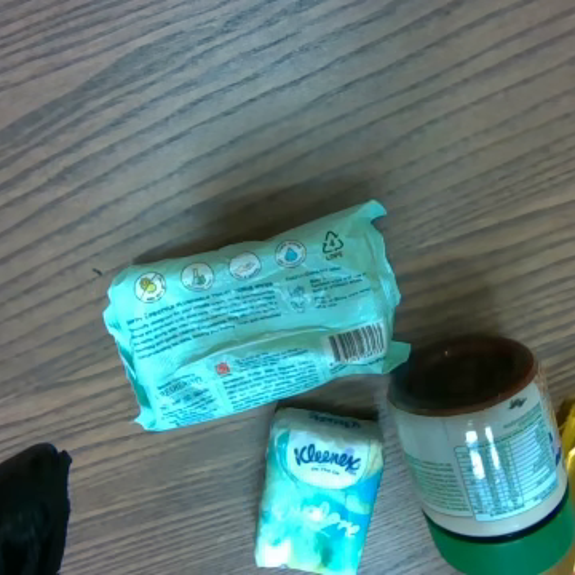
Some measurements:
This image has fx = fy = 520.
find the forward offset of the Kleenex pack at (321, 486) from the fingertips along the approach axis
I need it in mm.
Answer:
About 103 mm
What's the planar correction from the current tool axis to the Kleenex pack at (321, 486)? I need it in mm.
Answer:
Left 9 mm, down 109 mm
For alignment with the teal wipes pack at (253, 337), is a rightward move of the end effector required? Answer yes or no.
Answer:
No
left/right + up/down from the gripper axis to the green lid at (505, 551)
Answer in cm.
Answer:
Right 6.6 cm, down 11.3 cm
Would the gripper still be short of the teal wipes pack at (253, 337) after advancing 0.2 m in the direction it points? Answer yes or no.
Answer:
No
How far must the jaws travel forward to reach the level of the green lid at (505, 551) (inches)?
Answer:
About 2.9 in
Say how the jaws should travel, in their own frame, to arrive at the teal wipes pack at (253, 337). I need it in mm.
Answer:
Left 38 mm, down 40 mm, forward 118 mm
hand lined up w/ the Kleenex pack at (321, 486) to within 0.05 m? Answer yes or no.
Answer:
No
